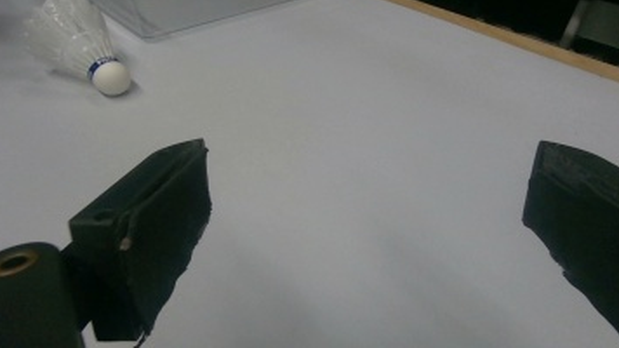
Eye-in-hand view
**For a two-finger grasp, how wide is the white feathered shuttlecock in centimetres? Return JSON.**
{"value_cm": 5.3}

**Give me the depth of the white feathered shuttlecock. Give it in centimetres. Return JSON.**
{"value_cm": 28.6}

